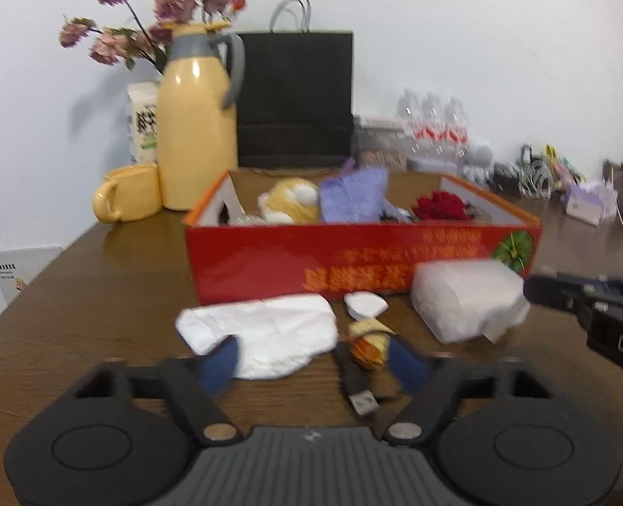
Need the closer of point <420, 134> and point <465, 302> to the camera.
Looks like point <465, 302>.
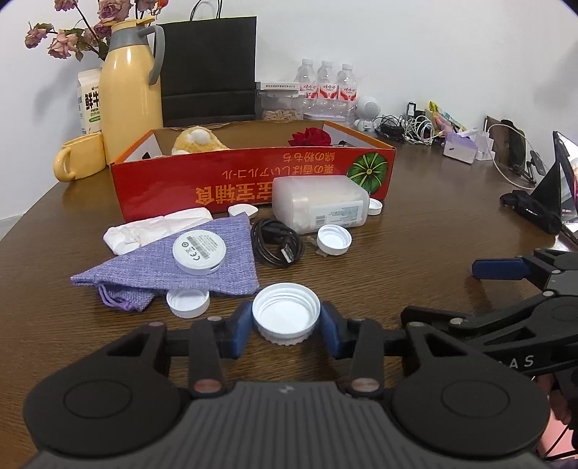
Need the closer of point <71, 318> and point <330, 26> to the camera.
Looks like point <71, 318>.
